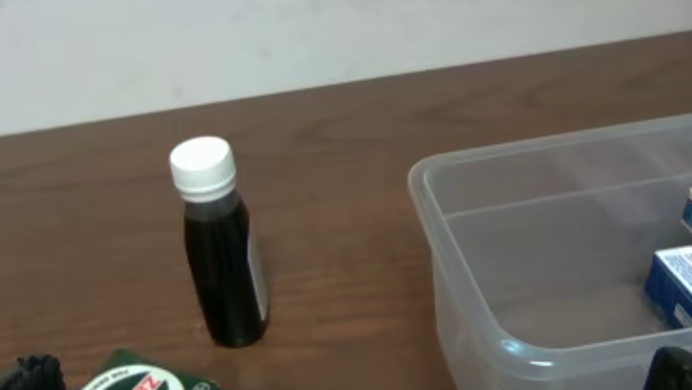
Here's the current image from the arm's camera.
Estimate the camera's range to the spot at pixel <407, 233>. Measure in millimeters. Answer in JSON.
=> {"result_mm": 408}
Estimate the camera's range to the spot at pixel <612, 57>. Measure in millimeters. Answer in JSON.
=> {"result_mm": 621}
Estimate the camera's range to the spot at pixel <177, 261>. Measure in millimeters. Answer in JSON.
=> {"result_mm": 403}
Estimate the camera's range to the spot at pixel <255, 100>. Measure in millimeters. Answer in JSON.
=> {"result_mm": 609}
